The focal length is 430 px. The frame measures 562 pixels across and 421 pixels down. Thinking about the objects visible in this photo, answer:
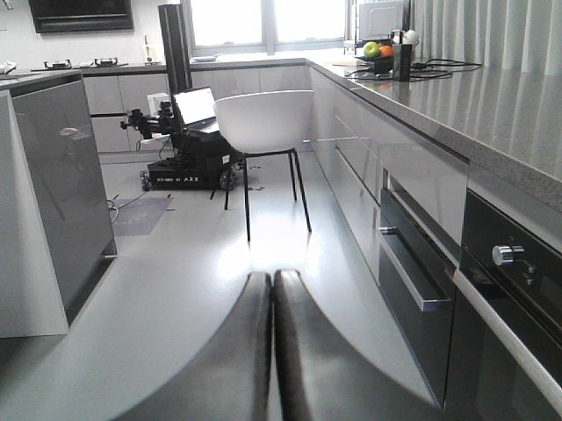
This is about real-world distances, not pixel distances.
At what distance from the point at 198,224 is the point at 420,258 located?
1.677 meters

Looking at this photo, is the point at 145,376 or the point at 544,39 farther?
the point at 544,39

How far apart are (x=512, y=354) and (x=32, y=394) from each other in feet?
4.544

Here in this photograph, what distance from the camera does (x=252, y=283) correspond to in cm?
11.5

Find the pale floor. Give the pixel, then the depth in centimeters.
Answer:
[176, 289], 194.1 centimeters

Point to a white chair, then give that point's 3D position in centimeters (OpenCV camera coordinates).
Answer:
(262, 118), at (-3.5, -38.5, 228.2)

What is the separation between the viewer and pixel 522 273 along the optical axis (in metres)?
0.677

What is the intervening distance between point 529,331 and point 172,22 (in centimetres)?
304.8

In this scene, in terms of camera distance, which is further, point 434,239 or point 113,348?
point 113,348

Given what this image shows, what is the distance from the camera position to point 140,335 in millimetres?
1644

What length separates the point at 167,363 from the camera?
148.5cm

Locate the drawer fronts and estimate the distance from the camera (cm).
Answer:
[426, 195], 107.9 cm

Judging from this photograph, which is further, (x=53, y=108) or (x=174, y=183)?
(x=174, y=183)

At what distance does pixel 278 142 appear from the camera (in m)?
2.351

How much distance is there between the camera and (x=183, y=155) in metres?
3.333

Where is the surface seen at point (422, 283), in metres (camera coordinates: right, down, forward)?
(0.399, 0.239, 1.142)

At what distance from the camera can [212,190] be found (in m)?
3.212

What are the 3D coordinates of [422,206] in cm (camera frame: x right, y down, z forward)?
(38.9, 3.7, 111.2)

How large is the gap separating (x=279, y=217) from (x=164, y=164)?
3.753 ft

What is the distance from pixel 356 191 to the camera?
6.638 feet

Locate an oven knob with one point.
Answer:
(504,255)
